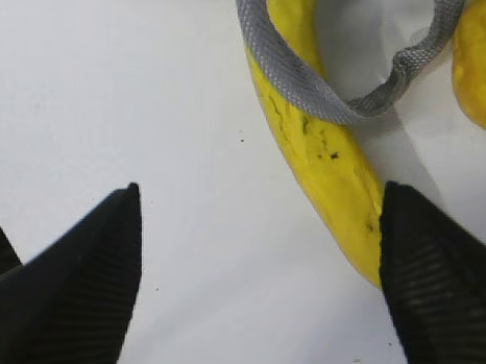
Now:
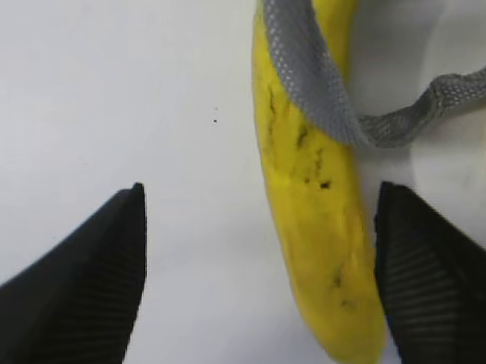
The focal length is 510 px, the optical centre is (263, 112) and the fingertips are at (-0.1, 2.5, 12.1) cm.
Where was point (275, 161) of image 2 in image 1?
[292, 149]
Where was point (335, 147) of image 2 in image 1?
[333, 126]
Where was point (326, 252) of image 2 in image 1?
[354, 207]
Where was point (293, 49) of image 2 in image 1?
[280, 69]
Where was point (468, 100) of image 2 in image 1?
[424, 62]
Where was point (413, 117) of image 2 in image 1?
[388, 88]
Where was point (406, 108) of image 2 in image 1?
[382, 85]
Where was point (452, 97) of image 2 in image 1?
[412, 64]
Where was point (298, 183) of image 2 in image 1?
[314, 159]
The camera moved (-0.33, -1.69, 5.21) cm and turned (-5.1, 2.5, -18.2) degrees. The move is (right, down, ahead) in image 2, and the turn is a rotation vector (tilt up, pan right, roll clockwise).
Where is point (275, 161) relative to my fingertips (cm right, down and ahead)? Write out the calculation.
Match in image 1: (292, 149)
Lens distortion: small
With the camera's turn undone = (292, 149) rotated by (5.1, -2.5, 18.2) degrees = (264, 108)
Disparity in y = 108 - 161 = -53 px
Pixels from centre = 108 - 112 = -4 px
Depth = (focal length * move down - pixels from centre * move ahead) / disparity = (510 * (-1.69) - (-4) * 5.21) / (-53) = (-861.9 - (-20.84)) / (-53) = -841.06 / (-53) = 15.9 cm
Right of the camera = (x - centre x) * depth / focal length = (275 - 263) * 15.9 / 510 = 0.4 cm
Down from the camera = (y - centre y) * depth / focal length = (161 - 112) * 15.9 / 510 = 1.5 cm
Offset = (right, down, depth) - fingertips = (0.4, 1.5, 15.9) - (-0.1, 2.5, 12.1) = (0.5, -1.0, 3.8) cm
Between the fingers? no
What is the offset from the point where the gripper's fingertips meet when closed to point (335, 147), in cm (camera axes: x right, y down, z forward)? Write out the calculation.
Match in image 1: (333, 126)
Lens distortion: small
With the camera's turn undone = (333, 126) rotated by (5.1, -2.5, 18.2) degrees = (310, 99)
Disparity in y = 99 - 147 = -48 px
Pixels from centre = 99 - 112 = -13 px
Depth = (focal length * move down - pixels from centre * move ahead) / disparity = (510 * (-1.69) - (-13) * 5.21) / (-48) = (-861.9 - (-67.73)) / (-48) = -794.17 / (-48) = 16.5 cm
Right of the camera = (x - centre x) * depth / focal length = (335 - 263) * 16.5 / 510 = 2.3 cm
Down from the camera = (y - centre y) * depth / focal length = (147 - 112) * 16.5 / 510 = 1.1 cm
Offset = (right, down, depth) - fingertips = (2.3, 1.1, 16.5) - (-0.1, 2.5, 12.1) = (2.4, -1.4, 4.4) cm
Between the fingers? no
